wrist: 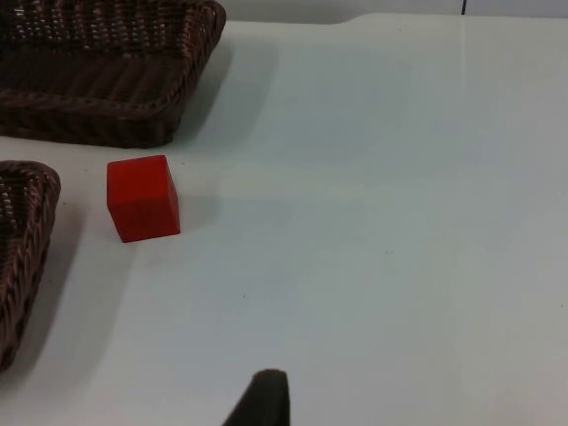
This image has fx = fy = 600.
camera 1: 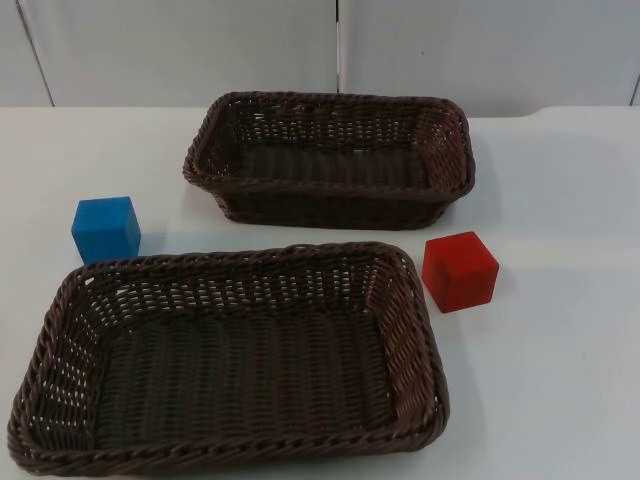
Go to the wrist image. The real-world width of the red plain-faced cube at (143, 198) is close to fifty-six millimetres.
